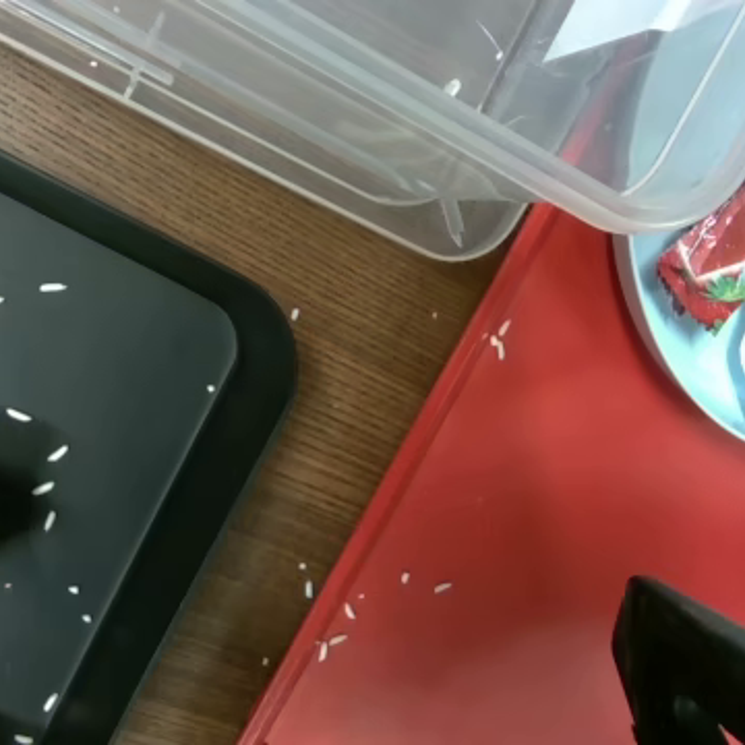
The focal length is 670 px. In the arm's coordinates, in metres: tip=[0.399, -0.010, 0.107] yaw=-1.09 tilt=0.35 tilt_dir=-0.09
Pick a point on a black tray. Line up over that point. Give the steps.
Black tray: at (129, 394)
Spot straight below the gripper: (220, 424)
Offset right in the picture ≈ -0.026 m
Offset up in the picture ≈ 0.010 m
Picture right, in the arm's axes = (cos(yaw), sin(yaw)) = (cos(-1.09), sin(-1.09)) = (0.462, -0.887)
Picture up, in the arm's axes = (-sin(yaw), cos(yaw)) = (0.887, 0.462)
Move = offset right × picture right + offset up × picture up = -0.026 × (0.462, -0.887) + 0.010 × (0.887, 0.462) = (-0.003, 0.028) m
Target = tip + move = (0.399, -0.010) + (-0.003, 0.028) = (0.396, 0.018) m
Distance to move = √((-0.003)² + 0.028²) = 0.028 m
Lined up to begin with (within 0.02 m)? 0.028 ≥ 0.02, so no
